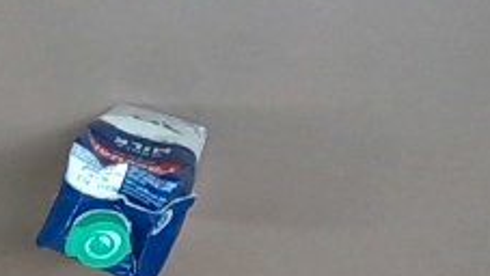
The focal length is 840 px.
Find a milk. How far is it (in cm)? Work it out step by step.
Position in the image: (126, 210)
Edges: (65, 166), (188, 212)
Span in the image = sqrt((188 - 65)^2 + (212 - 166)^2) = 131 px
Real span ≈ 7.5 cm
Depth = focal length * real span / span in the image = 840 * 7.5 / 131 = 48.1 cm
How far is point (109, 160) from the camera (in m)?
0.486
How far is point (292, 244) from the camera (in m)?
0.653
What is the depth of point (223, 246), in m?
0.655
